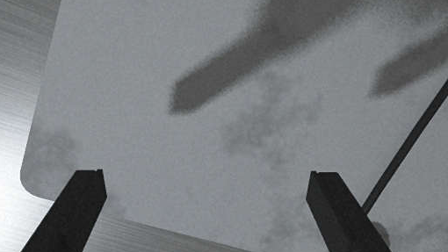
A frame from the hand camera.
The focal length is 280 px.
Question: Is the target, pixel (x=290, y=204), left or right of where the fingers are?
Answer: right

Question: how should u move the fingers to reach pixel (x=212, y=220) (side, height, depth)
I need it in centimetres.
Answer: right 0.4 cm, down 5.2 cm, forward 2.9 cm

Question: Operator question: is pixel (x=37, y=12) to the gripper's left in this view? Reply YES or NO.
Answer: YES

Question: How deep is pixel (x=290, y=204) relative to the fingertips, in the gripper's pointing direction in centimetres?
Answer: 3.4 cm

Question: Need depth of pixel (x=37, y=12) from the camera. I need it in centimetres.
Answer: 13.4 cm

